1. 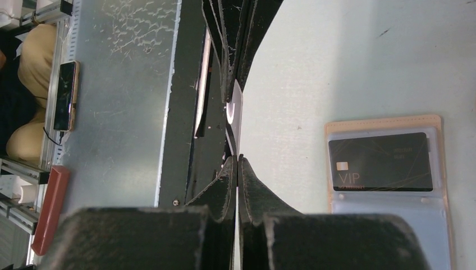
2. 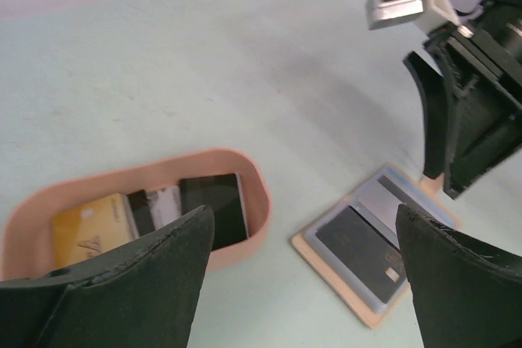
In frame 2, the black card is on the right.
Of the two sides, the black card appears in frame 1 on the right.
